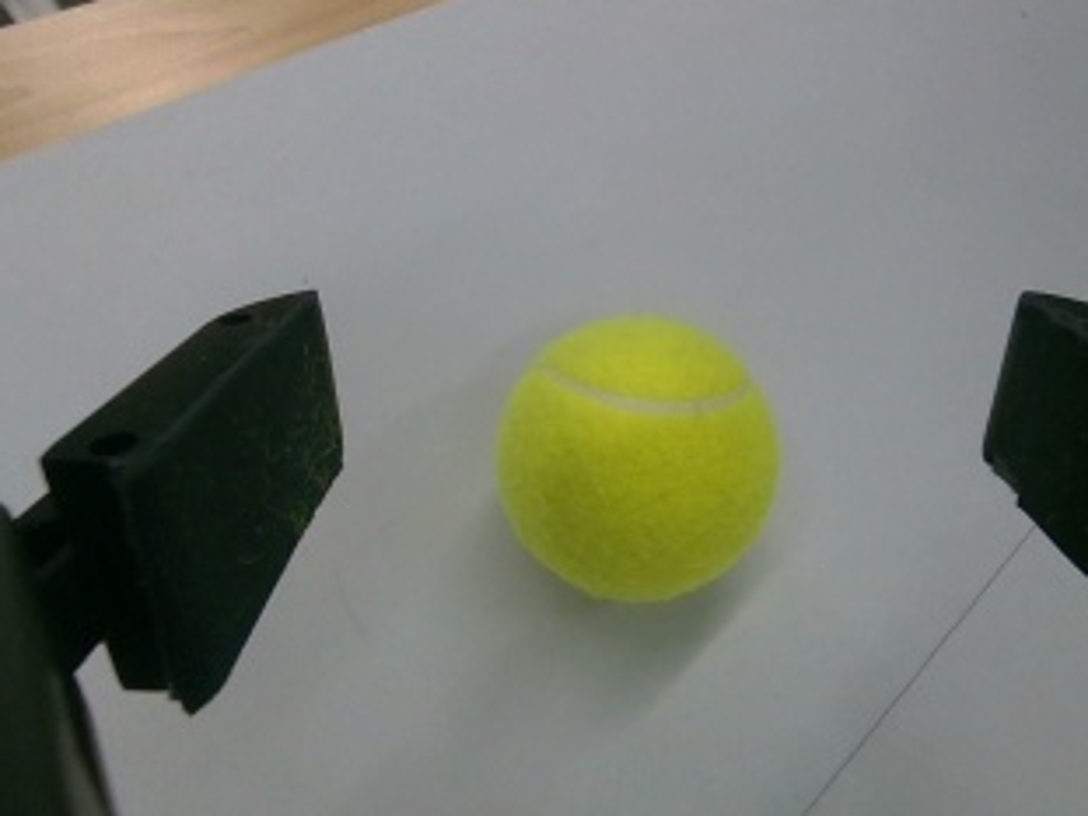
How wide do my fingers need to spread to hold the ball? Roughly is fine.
About 62 millimetres, judging by the image.
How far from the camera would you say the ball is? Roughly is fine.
Estimated at 151 millimetres.
